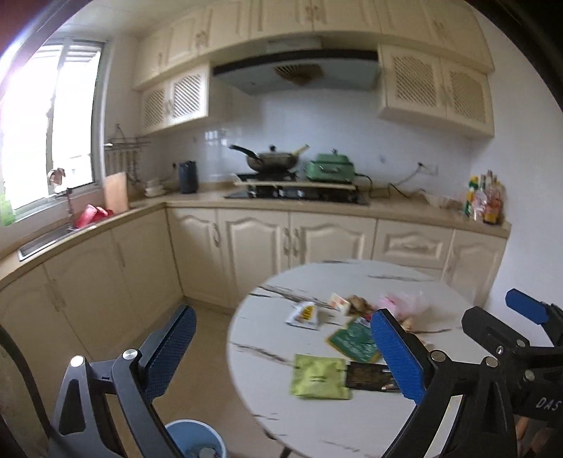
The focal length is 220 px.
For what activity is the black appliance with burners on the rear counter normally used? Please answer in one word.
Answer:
Cooking
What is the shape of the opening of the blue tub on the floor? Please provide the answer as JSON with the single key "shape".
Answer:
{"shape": "round"}
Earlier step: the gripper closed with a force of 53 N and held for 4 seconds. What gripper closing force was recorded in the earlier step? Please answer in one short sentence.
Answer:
The recorded gripper closing force was 53 N.
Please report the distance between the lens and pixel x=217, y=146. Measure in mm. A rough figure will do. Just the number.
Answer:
1763
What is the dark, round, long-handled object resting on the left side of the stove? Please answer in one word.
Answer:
Pan
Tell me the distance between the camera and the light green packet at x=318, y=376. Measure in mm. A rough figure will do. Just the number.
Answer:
245
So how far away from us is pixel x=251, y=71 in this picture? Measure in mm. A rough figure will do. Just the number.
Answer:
1098
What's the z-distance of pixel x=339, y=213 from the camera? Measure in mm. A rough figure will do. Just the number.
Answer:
1114
